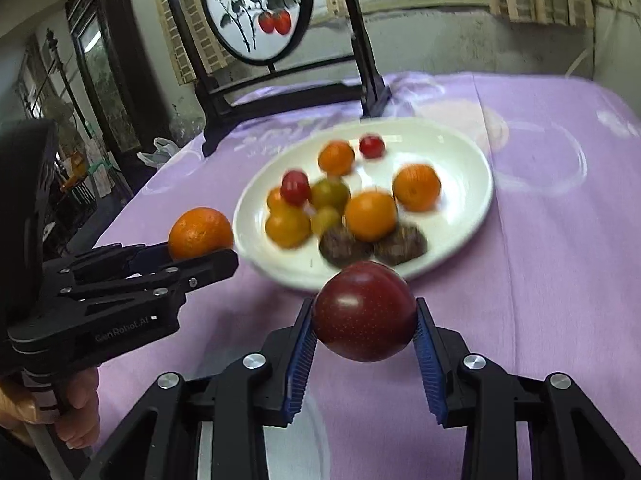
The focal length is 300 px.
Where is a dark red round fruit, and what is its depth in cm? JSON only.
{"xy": [365, 310], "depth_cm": 9.8}
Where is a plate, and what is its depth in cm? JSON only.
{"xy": [461, 165], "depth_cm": 28.9}
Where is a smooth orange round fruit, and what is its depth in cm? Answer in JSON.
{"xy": [202, 230], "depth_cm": 15.6}
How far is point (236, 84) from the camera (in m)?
0.47
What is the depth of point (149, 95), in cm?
116.7
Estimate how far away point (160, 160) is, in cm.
107.5
